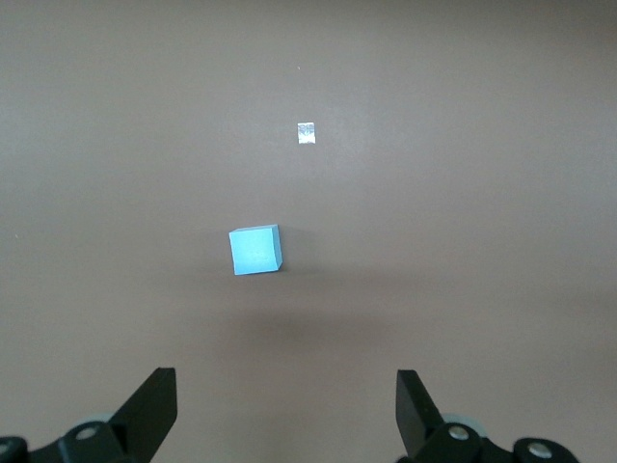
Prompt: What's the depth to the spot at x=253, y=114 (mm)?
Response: Estimated at 546 millimetres.

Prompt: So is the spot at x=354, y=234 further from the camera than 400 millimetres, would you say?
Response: yes

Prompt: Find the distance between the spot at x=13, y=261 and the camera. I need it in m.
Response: Looks like 0.584 metres.

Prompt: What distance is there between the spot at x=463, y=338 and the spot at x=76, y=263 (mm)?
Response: 619 millimetres

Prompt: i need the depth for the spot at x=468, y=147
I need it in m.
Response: Around 0.545 metres.

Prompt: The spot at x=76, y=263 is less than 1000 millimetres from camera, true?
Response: yes

